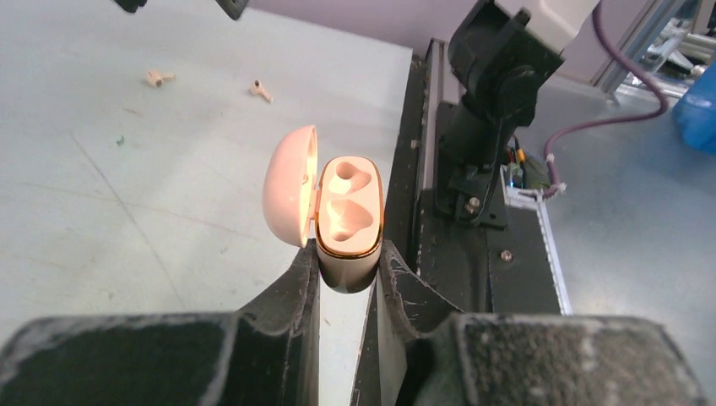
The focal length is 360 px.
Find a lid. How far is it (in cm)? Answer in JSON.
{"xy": [290, 182], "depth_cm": 11.1}
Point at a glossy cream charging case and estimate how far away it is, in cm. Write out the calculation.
Position in the image: (341, 202)
Endpoints: (266, 172), (381, 242)
Span in the image = √((381 − 266)² + (242 − 172)²) = 135 px
Physical span ≈ 4.2 cm
Depth = focal length × physical span ÷ span in the image = 360 × 4.2 ÷ 135 = 11.2 cm
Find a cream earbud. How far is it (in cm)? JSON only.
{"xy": [155, 78], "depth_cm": 39.4}
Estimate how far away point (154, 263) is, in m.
0.26
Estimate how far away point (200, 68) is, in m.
0.43
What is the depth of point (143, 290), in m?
0.24
